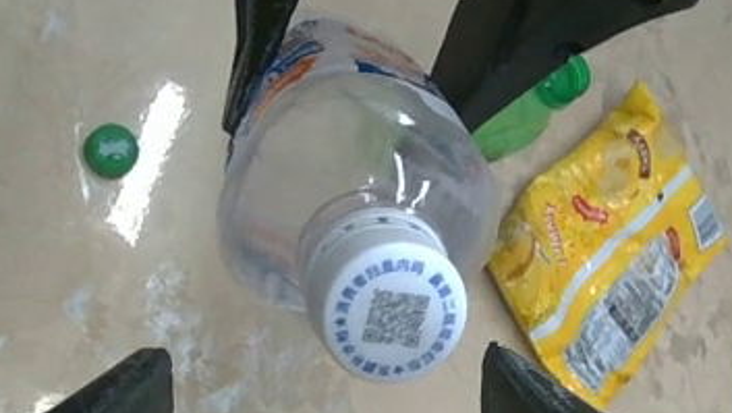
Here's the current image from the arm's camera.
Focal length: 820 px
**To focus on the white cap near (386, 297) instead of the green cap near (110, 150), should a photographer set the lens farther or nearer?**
nearer

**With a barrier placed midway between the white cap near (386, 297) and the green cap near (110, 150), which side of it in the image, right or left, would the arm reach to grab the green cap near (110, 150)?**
left

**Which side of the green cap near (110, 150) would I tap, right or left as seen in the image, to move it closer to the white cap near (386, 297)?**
left

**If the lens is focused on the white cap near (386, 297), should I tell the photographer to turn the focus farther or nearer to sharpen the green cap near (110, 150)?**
farther

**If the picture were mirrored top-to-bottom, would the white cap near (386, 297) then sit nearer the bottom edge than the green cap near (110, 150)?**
no

